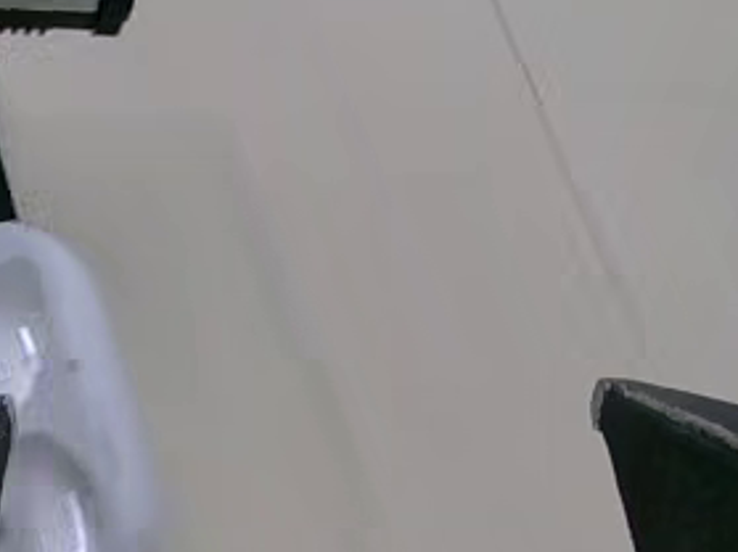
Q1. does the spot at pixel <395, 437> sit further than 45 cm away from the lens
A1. No

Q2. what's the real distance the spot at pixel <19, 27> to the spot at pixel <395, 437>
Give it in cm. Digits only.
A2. 16.7

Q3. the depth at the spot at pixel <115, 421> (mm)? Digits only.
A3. 121

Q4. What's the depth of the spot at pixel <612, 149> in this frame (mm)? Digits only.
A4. 399

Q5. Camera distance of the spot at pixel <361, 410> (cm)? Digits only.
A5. 29.1

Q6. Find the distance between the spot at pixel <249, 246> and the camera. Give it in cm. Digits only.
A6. 30.7

